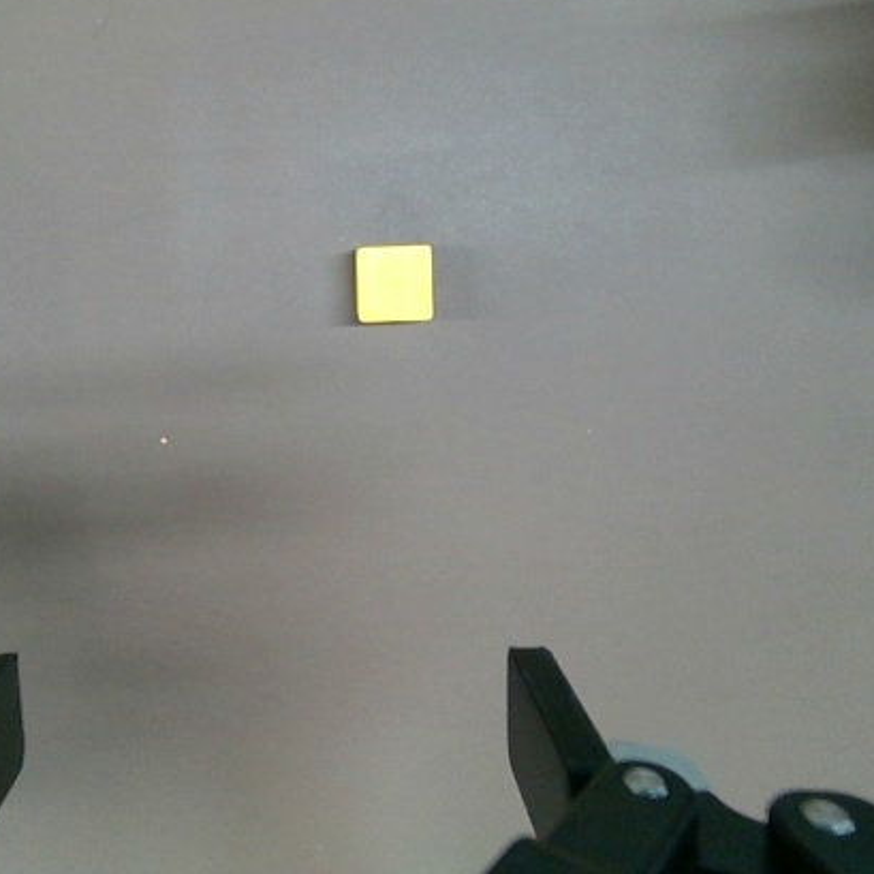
In the tool frame, the yellow block is offset from the fingertips by 2.5 inches right, 2.9 inches up and 15.8 inches forward.
